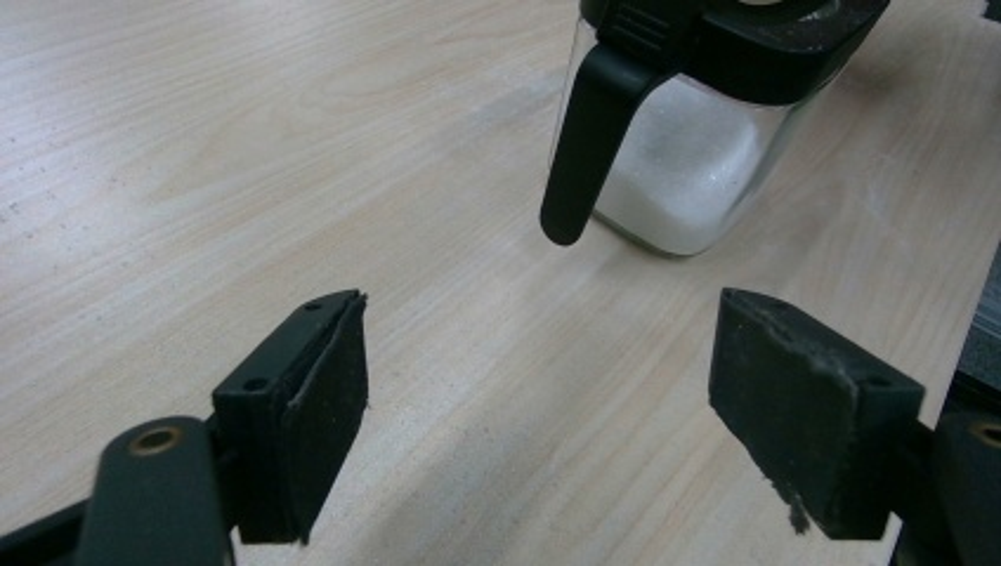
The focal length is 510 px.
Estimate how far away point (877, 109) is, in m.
0.271
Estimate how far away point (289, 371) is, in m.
0.070
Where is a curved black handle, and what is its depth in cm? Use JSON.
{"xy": [617, 81], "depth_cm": 12.7}
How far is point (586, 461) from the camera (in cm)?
14.0
